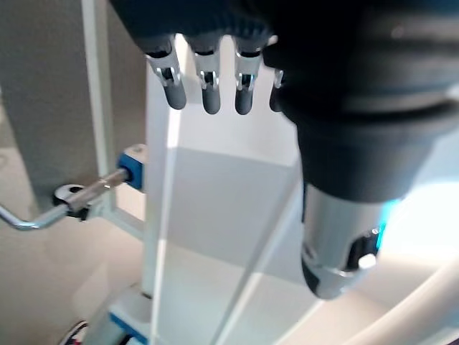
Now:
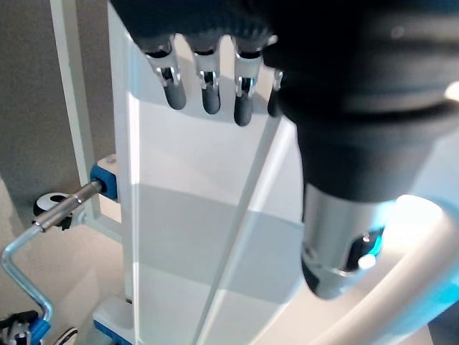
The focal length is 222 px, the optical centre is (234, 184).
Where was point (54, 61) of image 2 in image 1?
[80, 53]
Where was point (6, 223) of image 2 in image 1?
[26, 212]
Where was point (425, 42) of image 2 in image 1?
on the gripper
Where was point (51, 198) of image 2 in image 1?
[69, 189]
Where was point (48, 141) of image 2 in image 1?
[70, 132]
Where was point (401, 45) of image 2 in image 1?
on the gripper
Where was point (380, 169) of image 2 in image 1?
on the gripper
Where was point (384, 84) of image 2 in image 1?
on the gripper
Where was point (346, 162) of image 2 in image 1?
on the gripper
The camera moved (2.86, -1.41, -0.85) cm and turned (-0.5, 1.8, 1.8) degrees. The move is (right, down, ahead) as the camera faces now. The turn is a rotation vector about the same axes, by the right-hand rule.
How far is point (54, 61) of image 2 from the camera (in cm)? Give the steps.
Match in image 1: (80, 53)
Lens distortion: small
With the camera's turn undone = (80, 53) rotated by (0.5, -1.8, -1.8) degrees = (64, 52)
Disparity in x = 64 - 54 = 10 px
Pixels from centre = 64 - 234 = -170 px
Depth = (focal length * move right - pixels from centre * move ahead) / disparity = (222 * 2.86 - (-170) * (-0.85)) / 10 = (634.92 - 144.5) / 10 = 490.42 / 10 = 49.0 cm
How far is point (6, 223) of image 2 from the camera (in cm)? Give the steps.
Match in image 1: (26, 212)
Lens distortion: small
With the camera's turn undone = (26, 212) rotated by (0.5, -1.8, -1.8) degrees = (14, 218)
Disparity in x = 14 - 6 = 8 px, too small to triangulate
Depth: about 52.6 cm
